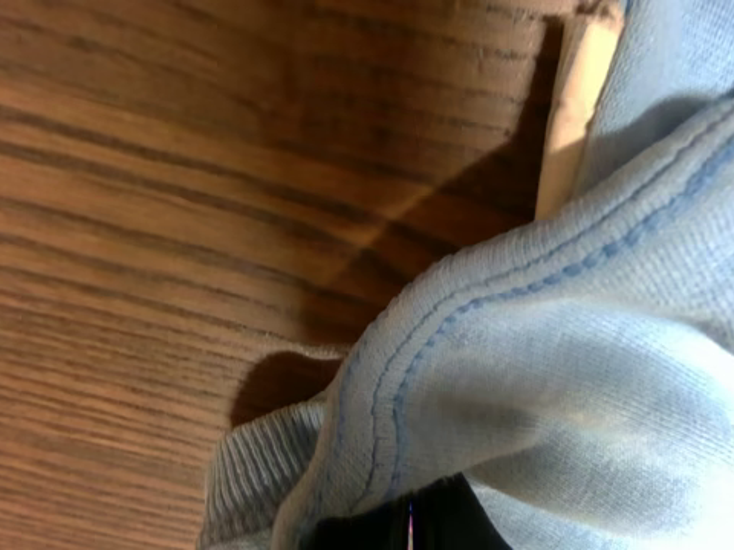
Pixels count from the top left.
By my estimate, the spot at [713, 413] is 8.3 centimetres from the camera.
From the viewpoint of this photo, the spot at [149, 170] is 8.1 centimetres away.
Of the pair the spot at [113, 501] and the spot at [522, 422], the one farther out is the spot at [113, 501].
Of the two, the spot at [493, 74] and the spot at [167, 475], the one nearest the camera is the spot at [493, 74].
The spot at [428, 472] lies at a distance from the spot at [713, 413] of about 5.5 centimetres.
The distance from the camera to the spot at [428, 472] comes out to 7.2 centimetres.
